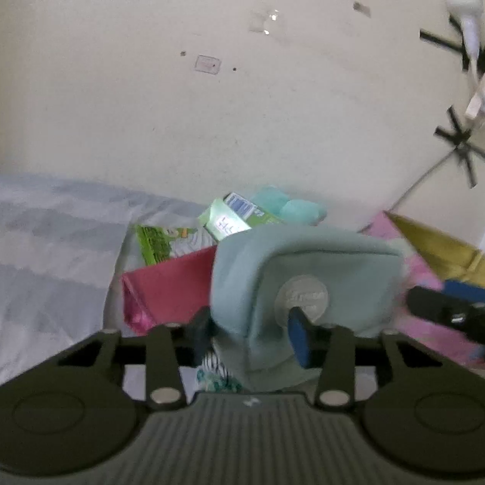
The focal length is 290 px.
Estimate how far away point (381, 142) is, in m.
0.422
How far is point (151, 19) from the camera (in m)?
0.295
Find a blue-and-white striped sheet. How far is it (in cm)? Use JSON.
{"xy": [36, 255], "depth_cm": 24.0}
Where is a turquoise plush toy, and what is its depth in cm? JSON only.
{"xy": [298, 211], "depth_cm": 36.3}
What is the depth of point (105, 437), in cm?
4.4
